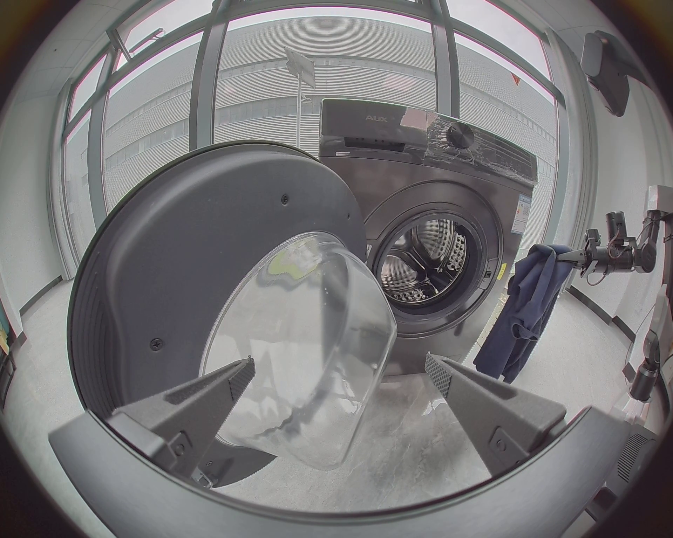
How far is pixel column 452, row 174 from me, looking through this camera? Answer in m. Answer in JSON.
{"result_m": 0.328}
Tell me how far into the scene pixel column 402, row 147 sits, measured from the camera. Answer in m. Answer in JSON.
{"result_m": 0.308}
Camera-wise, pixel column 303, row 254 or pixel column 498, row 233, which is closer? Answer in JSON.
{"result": "pixel column 303, row 254"}
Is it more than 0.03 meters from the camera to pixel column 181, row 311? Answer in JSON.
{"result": true}
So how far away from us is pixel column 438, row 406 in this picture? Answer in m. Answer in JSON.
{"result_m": 0.512}
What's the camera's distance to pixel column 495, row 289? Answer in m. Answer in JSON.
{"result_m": 0.461}
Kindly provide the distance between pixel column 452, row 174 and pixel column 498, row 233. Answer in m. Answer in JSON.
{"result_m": 0.225}
